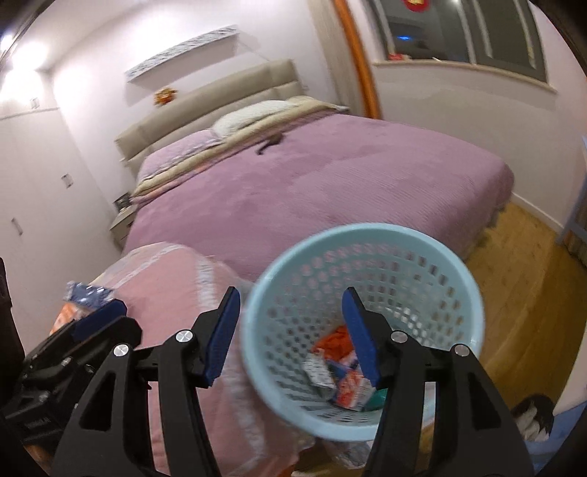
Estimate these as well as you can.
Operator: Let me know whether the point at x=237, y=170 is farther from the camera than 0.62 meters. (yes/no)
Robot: yes
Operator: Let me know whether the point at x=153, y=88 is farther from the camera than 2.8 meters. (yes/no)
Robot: no
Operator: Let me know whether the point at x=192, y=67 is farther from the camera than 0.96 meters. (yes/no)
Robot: yes
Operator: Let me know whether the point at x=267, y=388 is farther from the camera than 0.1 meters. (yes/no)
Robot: yes
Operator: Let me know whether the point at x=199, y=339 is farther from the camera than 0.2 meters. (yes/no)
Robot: no
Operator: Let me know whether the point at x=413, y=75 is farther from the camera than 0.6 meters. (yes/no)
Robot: yes
